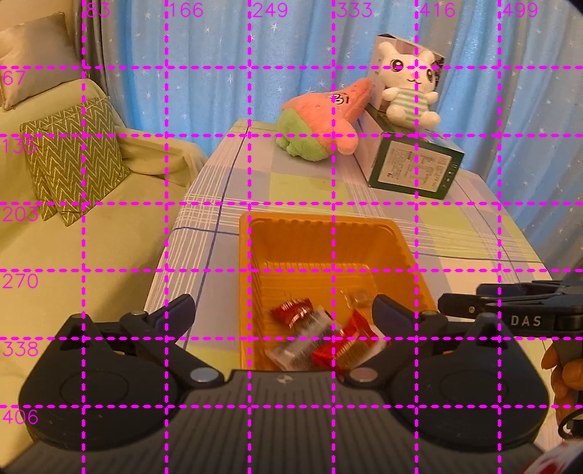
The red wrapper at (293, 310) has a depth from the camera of 29.7 cm.
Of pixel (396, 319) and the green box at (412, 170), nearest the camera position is pixel (396, 319).
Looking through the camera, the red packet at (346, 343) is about 24.4 cm away.
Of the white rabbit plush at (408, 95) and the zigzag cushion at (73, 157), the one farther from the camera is the zigzag cushion.
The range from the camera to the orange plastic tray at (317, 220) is 34.1 cm.
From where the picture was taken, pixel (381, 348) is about 26.4 cm away.
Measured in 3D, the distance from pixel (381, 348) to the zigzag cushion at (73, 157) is 104.1 cm.
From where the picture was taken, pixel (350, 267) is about 37.7 cm away.
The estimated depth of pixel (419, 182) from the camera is 52.7 cm.
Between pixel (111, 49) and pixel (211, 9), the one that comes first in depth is pixel (211, 9).
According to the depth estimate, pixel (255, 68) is 78.5 cm from the camera.
